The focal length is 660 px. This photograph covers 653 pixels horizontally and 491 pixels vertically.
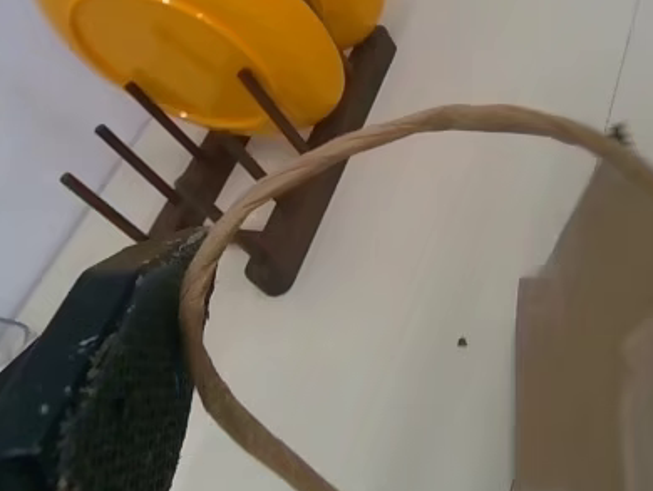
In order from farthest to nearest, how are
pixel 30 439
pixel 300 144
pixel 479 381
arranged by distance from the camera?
pixel 300 144 > pixel 479 381 > pixel 30 439

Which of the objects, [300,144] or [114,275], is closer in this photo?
[114,275]

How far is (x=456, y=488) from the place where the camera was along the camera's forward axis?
0.923 feet

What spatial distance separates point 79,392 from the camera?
0.216ft

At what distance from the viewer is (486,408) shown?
293 mm

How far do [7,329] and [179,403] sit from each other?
46.2cm

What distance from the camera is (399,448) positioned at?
30.4 centimetres

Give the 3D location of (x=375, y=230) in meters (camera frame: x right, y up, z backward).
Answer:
(0.029, 0.009, -0.383)

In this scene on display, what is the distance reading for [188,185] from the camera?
46.0cm

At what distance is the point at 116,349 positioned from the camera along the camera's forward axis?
0.233ft

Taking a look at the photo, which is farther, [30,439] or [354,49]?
[354,49]

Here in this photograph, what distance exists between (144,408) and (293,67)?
1.026ft

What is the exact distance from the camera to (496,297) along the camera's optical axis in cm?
32.0

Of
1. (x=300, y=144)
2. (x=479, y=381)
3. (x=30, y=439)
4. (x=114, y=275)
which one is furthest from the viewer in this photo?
(x=300, y=144)

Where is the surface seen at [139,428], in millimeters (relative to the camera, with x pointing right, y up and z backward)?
(-20, -20, -76)

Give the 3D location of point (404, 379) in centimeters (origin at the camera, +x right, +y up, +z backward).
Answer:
(3.8, -6.4, -32.2)

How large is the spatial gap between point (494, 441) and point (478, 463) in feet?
0.037

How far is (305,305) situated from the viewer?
380mm

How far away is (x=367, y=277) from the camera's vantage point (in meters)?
0.368

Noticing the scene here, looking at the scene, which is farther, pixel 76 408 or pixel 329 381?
pixel 329 381

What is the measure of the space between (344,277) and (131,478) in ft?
0.996

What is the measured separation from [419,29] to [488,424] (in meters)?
0.311
